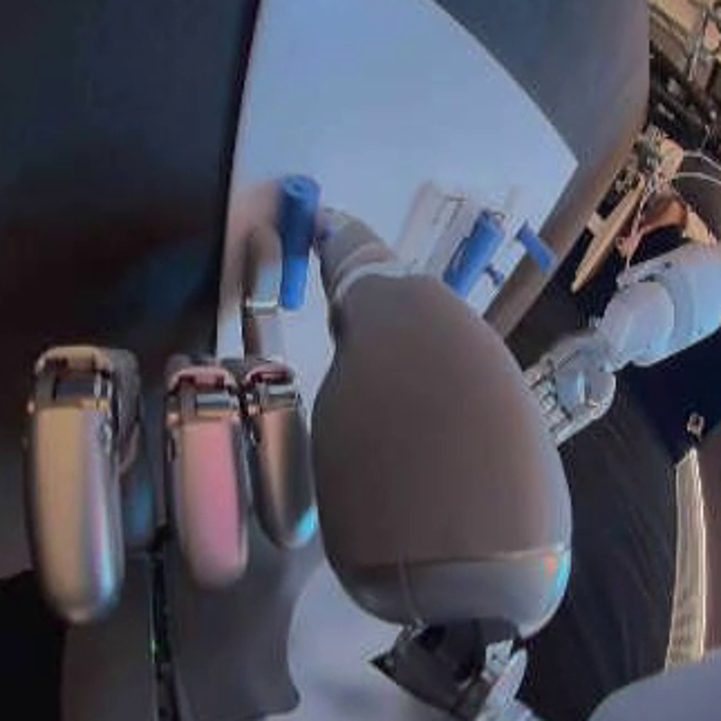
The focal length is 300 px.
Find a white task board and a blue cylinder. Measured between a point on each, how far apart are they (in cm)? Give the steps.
White task board: at (359, 86), depth: about 10.4 cm
Blue cylinder: at (301, 198), depth: about 11.0 cm
Gap in the image plane: about 4.3 cm
Depth gap = 11.0 - 10.4 = 0.6 cm
Distance = sqrt(gap in the image plane^2 + depth gap^2) = sqrt(4.3^2 + 0.6^2) = 4.3 cm
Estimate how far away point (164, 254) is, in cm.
10.5
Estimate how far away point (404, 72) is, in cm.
10.8
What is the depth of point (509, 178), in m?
0.204
